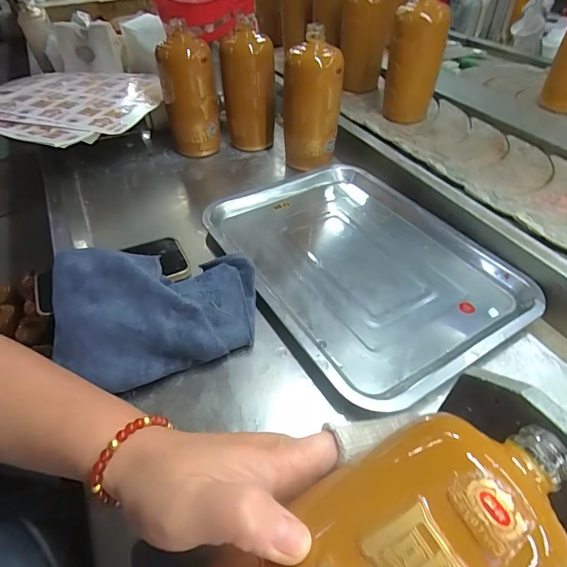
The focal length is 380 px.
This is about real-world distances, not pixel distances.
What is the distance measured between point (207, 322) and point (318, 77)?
15.29 inches

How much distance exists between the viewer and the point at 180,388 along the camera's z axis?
340mm

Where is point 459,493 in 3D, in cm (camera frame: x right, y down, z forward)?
(6.6, 7.8, 14.1)

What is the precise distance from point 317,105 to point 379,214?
191 mm

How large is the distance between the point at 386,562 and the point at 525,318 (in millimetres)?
323

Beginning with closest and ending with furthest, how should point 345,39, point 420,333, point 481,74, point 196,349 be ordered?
1. point 196,349
2. point 420,333
3. point 345,39
4. point 481,74

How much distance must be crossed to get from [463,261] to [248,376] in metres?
0.291

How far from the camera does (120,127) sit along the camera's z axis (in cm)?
56.4

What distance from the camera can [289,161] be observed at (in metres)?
0.633

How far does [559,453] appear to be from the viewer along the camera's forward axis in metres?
0.168

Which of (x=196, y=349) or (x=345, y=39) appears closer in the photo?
(x=196, y=349)

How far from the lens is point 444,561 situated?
0.132 meters

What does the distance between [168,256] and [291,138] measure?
0.299 meters

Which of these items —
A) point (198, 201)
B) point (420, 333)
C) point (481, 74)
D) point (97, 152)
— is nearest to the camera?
point (420, 333)

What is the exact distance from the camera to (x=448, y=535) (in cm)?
13.6

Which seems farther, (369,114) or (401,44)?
(369,114)

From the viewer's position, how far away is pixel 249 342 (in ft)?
1.175

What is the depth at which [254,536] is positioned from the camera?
14.5 centimetres

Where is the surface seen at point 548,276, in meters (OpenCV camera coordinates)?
(0.282, -0.007, 0.404)

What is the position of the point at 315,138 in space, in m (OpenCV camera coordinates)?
(0.048, -0.219, 0.574)

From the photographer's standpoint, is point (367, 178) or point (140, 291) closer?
point (140, 291)

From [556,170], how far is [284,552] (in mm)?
621

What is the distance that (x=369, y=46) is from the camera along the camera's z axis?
762mm
